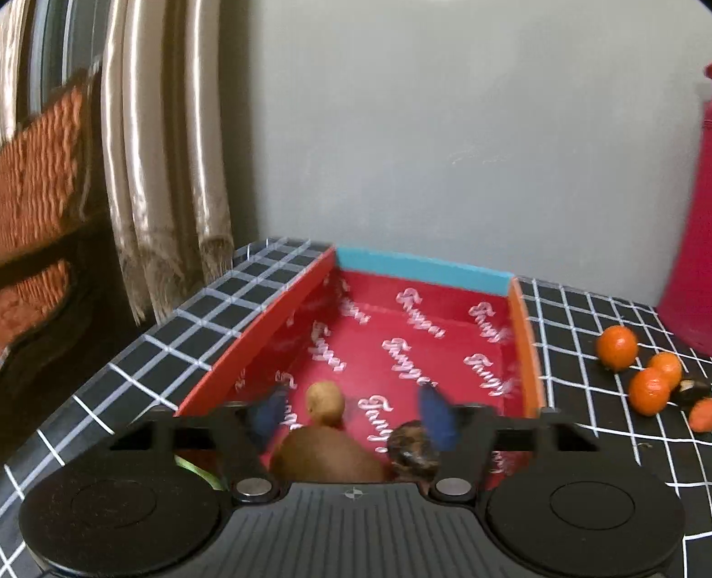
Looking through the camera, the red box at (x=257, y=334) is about 20.4 centimeters away.
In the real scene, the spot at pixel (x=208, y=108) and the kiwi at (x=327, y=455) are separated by 49.7 centimeters, point to point.
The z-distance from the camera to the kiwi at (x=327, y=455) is 13.8 centimeters.
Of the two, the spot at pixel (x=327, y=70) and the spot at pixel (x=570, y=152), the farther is the spot at pixel (x=327, y=70).
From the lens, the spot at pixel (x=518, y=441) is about 8.0 centimeters away.
